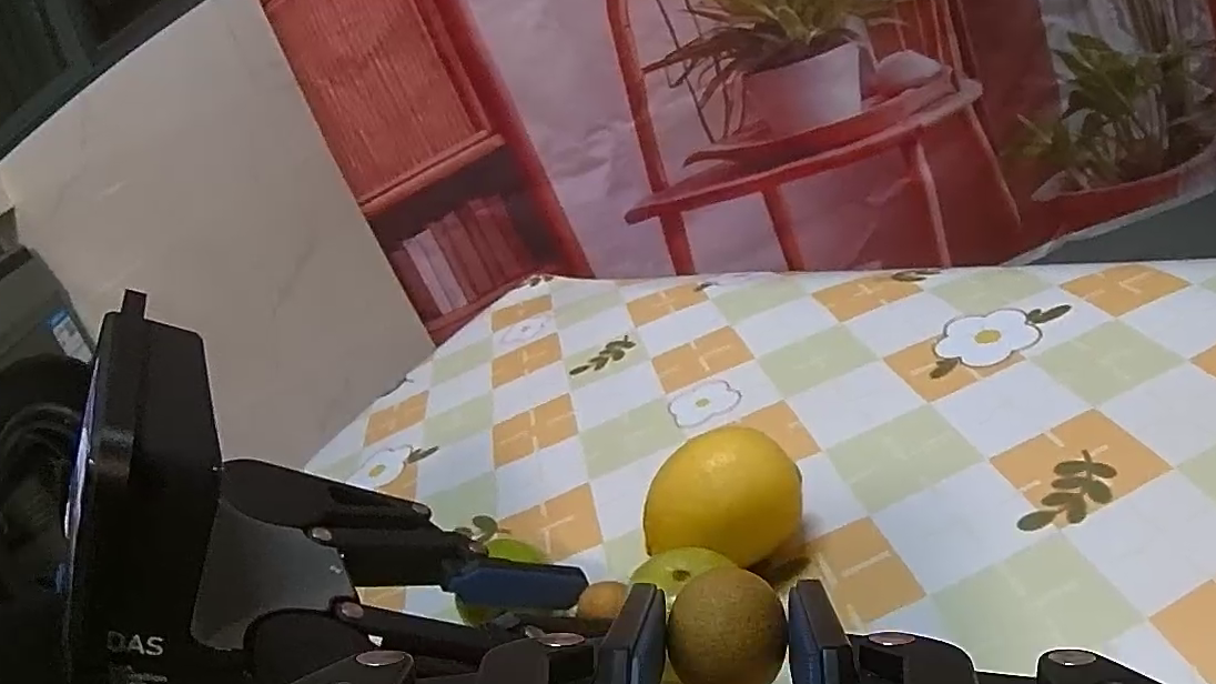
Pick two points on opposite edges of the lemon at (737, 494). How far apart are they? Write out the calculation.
Actual size: about 5.8 cm
Endpoints: (652, 482), (801, 504)
Size in the image = sqrt((801 - 652)^2 + (504 - 482)^2) = 151 px
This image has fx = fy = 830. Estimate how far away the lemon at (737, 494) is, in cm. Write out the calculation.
Distance from the camera = focal length * actual size / size in the image = 830 * 5.8 / 151 = 31.9 cm
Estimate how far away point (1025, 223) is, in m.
1.028
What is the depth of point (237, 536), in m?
0.215
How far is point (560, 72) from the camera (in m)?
0.836
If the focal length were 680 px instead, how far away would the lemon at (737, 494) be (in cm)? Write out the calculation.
Distance from the camera = focal length * actual size / size in the image = 680 * 5.8 / 151 = 26.1 cm
